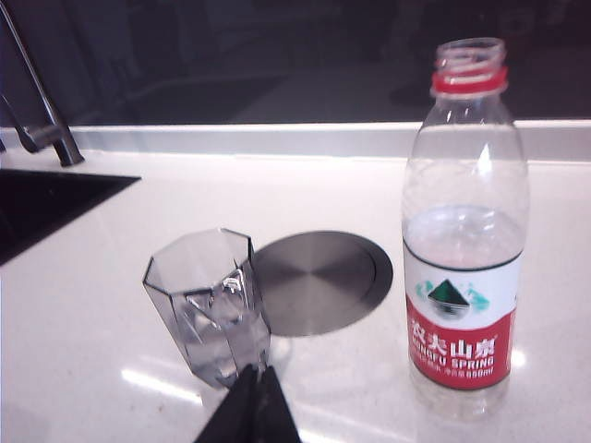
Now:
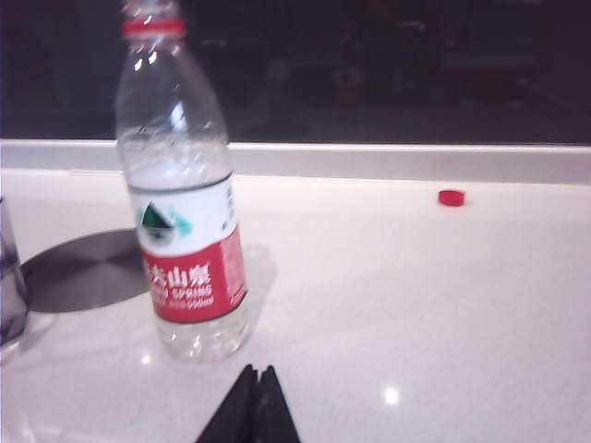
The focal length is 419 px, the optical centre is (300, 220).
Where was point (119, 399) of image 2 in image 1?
out of view
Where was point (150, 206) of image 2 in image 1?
[446, 283]
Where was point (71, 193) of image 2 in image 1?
[242, 181]
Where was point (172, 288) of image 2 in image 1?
[451, 358]
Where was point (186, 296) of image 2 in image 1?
[466, 367]
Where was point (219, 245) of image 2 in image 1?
[508, 317]
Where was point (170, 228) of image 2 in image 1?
[465, 305]
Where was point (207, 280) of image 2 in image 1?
[491, 352]
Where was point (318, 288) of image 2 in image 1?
[557, 321]
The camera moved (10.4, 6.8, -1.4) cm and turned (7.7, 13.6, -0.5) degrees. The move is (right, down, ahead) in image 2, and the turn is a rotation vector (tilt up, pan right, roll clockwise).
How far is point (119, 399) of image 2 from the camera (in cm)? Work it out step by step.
Same point in image 1: out of view, so can't triangulate
Depth by eye ~ 26.5 cm
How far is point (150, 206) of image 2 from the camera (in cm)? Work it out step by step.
Same point in image 1: (446, 283)
Lens distortion: small
With the camera's turn undone = (446, 283) rotated by (-7.7, -13.6, 0.5) degrees = (343, 338)
Shift in x = 343 - 150 = 193 px
Pixels from centre = 343 - 300 = 43 px
Depth = (focal length * move right - pixels from centre * move ahead) / shift = (419 * 10.4 - 43 * (-1.4)) / 193 = (4357.6 - (-60.2)) / 193 = 4417.8 / 193 = 22.9 cm
